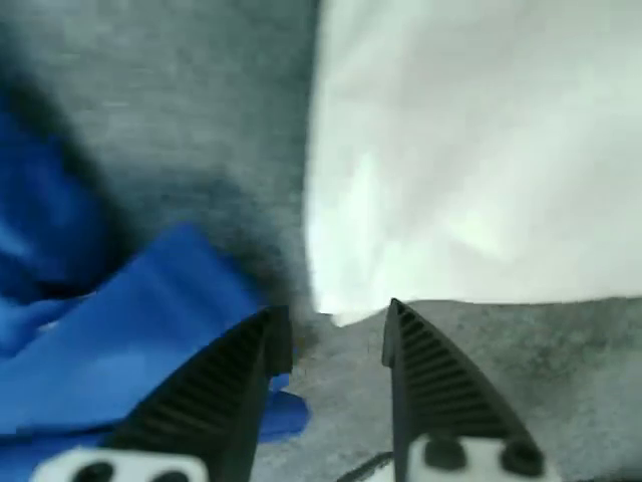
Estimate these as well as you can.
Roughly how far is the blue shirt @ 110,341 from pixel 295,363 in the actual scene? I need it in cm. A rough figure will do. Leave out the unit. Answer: 9
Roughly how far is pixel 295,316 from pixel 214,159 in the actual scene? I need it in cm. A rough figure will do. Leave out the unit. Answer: 7
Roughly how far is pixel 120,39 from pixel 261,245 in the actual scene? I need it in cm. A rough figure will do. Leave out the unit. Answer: 7
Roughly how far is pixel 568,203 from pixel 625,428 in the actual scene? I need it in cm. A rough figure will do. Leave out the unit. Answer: 19
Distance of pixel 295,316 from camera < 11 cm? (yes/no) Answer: No.
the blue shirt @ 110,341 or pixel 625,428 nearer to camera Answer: blue shirt @ 110,341
